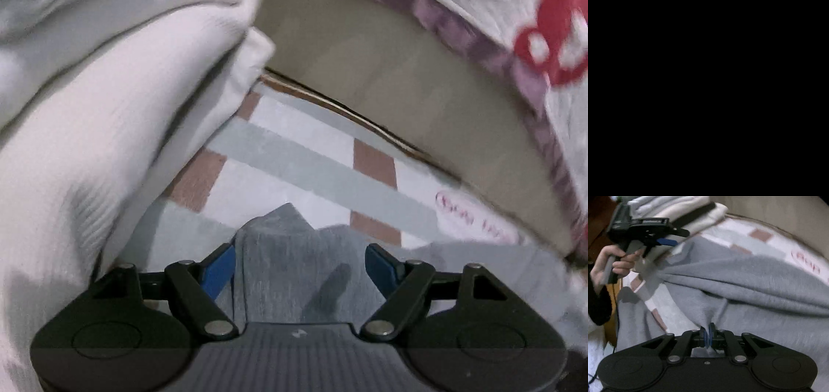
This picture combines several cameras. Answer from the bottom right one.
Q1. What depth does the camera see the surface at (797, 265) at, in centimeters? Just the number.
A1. 21.0

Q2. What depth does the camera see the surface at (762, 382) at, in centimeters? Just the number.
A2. 3.6

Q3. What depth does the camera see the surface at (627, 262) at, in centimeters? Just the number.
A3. 19.5

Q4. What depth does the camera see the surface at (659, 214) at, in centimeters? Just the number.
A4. 24.0

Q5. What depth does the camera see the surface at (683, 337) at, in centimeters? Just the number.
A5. 8.5

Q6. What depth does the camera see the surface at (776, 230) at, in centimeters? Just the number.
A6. 25.9

